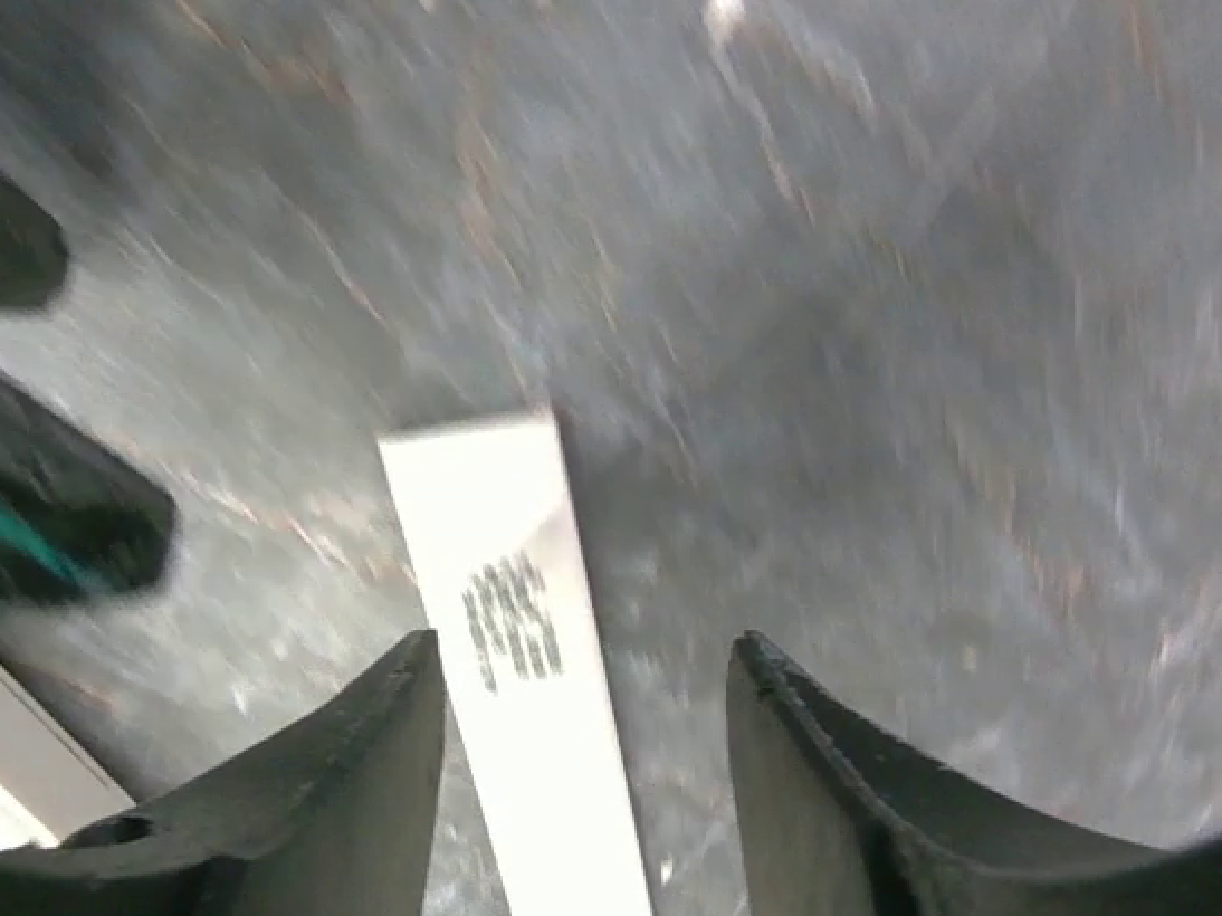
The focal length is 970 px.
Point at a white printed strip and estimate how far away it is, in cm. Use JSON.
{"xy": [479, 479], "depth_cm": 16.3}
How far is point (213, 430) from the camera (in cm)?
15.8
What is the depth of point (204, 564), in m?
0.17
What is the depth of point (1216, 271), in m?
0.16
